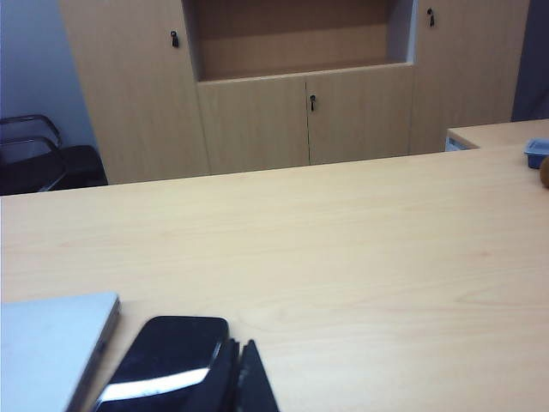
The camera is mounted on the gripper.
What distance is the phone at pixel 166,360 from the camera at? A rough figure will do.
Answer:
around 0.3 m
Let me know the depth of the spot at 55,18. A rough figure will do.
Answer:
around 2.1 m
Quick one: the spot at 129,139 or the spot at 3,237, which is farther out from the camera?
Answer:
the spot at 129,139
